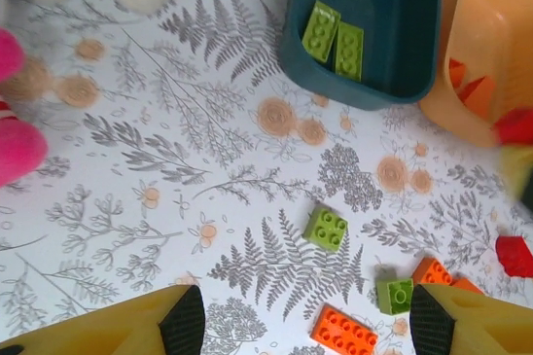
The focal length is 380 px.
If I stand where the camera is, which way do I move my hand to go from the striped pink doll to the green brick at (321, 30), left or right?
right
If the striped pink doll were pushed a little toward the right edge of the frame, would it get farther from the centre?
no
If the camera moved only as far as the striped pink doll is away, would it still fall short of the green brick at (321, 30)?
yes
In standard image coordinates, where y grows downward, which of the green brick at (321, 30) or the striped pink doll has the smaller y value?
the green brick
